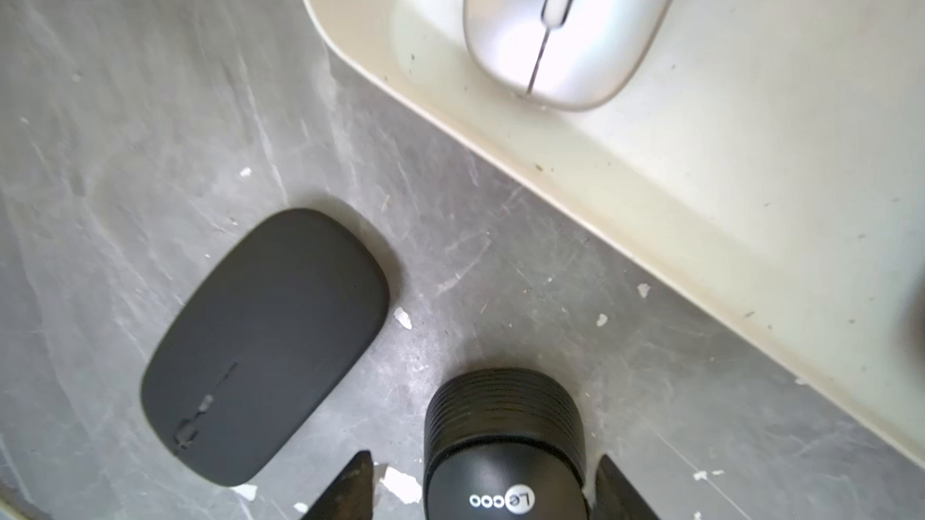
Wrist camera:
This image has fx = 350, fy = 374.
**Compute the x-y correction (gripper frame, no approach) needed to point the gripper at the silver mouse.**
2.2 centimeters to the right, 10.3 centimeters up

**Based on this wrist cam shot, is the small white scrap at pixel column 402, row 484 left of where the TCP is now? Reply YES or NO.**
YES

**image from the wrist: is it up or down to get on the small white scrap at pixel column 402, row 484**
down

